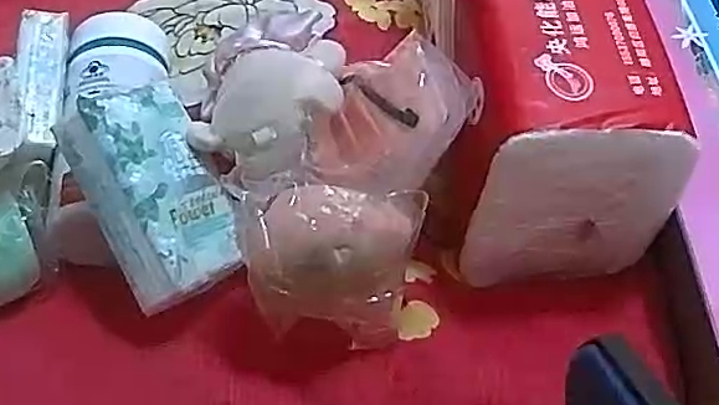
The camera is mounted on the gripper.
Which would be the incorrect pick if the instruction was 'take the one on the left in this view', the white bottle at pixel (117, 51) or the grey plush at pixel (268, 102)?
the grey plush
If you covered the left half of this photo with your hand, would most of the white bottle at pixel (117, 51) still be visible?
no
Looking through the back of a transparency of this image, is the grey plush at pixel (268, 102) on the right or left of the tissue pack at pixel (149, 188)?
left
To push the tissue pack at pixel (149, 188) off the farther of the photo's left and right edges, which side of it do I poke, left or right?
left
